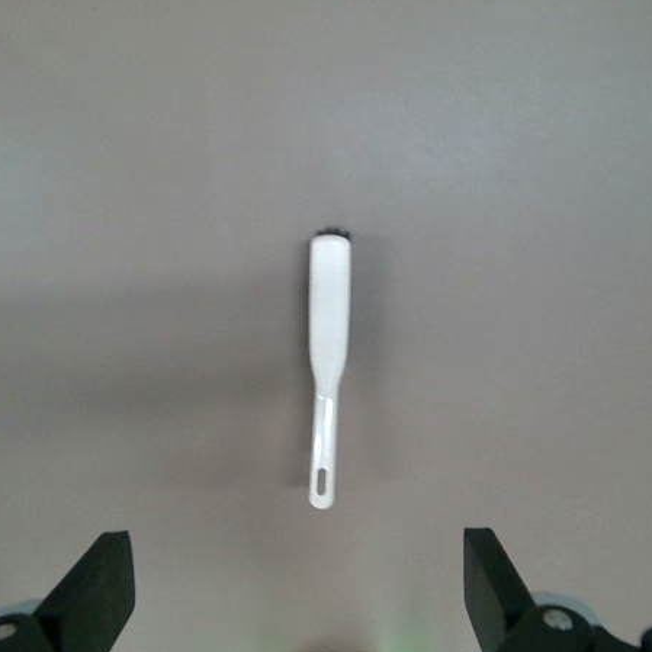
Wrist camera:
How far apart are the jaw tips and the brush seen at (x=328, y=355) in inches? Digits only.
16.9
